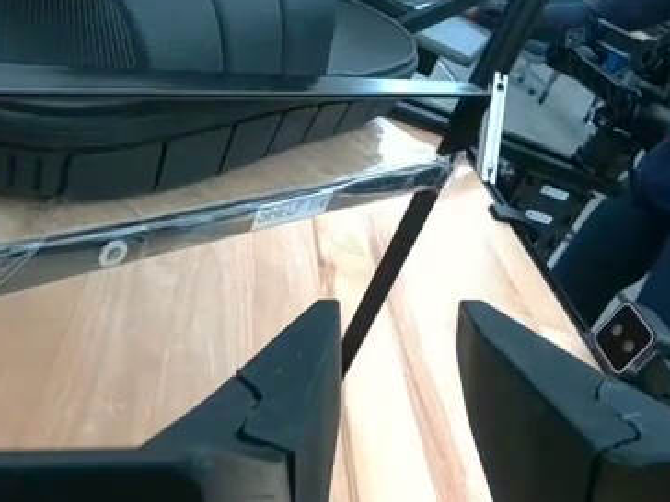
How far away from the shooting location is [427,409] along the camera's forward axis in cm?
34.1

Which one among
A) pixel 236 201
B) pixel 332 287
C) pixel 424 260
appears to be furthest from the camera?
pixel 424 260

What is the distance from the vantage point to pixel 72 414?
257 millimetres

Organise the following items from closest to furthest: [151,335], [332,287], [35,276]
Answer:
[35,276]
[151,335]
[332,287]

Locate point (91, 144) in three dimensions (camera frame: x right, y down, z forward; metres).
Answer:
(-0.053, -0.023, 0.130)

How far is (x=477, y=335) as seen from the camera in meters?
0.094

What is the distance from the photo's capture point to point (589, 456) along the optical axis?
0.201ft

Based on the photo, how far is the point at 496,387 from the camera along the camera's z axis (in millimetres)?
87

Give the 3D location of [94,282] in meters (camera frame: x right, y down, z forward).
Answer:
(-0.127, 0.016, 0.320)

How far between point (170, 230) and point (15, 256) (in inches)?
1.60

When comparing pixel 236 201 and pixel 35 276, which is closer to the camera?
pixel 35 276

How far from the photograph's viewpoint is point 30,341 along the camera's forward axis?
0.276 metres

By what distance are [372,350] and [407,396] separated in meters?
0.036

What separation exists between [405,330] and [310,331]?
30.7 centimetres

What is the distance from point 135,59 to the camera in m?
0.135

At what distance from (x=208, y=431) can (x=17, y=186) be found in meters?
0.088

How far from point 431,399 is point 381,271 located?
0.344ft

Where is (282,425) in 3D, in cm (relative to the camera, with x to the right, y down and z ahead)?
(-0.6, 1.9, 6.4)

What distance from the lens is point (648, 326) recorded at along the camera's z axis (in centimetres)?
45.0

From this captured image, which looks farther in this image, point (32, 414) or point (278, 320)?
point (278, 320)

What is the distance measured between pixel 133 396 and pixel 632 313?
37.5 cm

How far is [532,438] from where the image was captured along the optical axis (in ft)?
0.247

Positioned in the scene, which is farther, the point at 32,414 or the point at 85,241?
the point at 32,414
